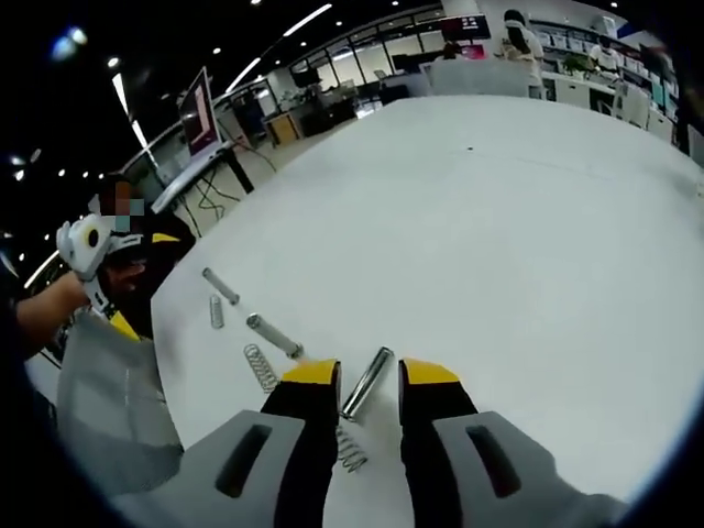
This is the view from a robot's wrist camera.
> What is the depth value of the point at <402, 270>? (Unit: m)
0.213 m.
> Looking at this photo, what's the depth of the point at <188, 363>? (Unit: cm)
21.7 cm.
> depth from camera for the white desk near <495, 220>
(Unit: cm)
21.3 cm.
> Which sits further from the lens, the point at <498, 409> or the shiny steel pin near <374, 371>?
The shiny steel pin near <374, 371>.
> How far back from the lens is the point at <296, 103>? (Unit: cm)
395.2 cm.
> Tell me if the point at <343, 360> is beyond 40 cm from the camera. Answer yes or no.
No.
